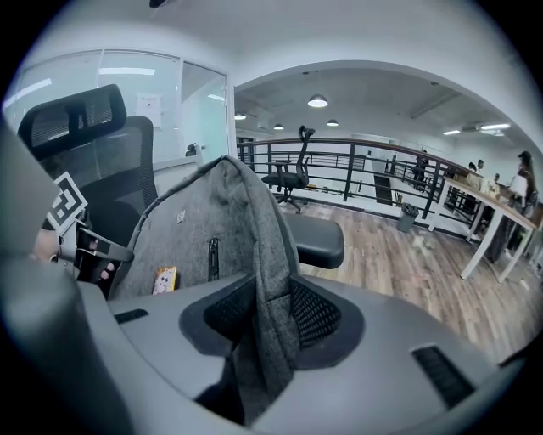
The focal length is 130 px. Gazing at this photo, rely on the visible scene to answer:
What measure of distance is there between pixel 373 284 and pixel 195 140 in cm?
270.3

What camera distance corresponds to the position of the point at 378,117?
3.954m

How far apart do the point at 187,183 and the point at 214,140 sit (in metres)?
2.378

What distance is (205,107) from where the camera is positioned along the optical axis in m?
1.584

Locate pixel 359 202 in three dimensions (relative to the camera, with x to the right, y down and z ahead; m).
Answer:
(1.291, -0.146, 1.747)

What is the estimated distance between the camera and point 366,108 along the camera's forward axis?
3815 millimetres

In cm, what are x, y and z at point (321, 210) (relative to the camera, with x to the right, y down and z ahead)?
(64.6, -2.7, 169.2)

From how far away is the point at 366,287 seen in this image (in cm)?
65.7

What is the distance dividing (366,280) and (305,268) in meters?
0.443

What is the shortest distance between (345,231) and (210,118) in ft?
8.560

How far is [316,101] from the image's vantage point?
8.336 feet

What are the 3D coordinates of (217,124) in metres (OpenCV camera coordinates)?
(-1.017, -1.556, 1.894)

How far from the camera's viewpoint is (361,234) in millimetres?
1163

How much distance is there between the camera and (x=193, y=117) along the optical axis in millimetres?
1485

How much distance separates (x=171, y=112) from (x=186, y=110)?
0.250 metres

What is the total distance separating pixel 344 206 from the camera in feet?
5.647

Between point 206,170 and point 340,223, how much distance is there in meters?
1.499

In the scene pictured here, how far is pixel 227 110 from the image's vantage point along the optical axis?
1.873m
